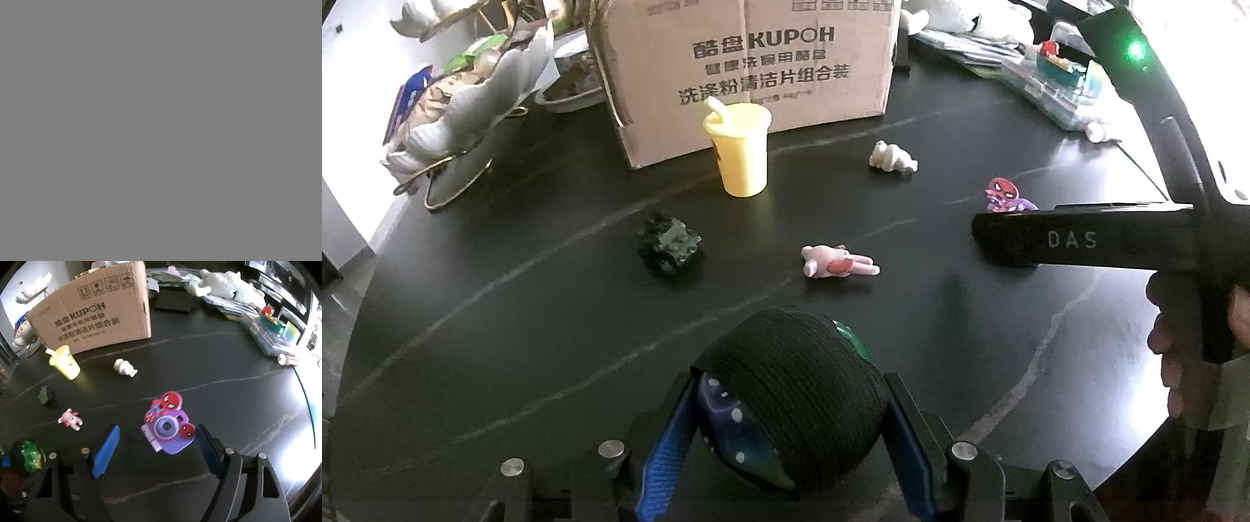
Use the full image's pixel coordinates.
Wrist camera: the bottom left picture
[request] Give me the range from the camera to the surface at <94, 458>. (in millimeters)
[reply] around 63mm
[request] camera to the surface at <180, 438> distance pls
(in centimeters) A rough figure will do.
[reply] around 12cm
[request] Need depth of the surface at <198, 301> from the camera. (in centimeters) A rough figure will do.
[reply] around 32cm
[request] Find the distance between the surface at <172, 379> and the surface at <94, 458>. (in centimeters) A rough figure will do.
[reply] around 14cm
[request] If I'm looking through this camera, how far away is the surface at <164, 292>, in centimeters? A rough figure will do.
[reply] around 27cm
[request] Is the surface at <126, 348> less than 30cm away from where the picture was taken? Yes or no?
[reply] yes
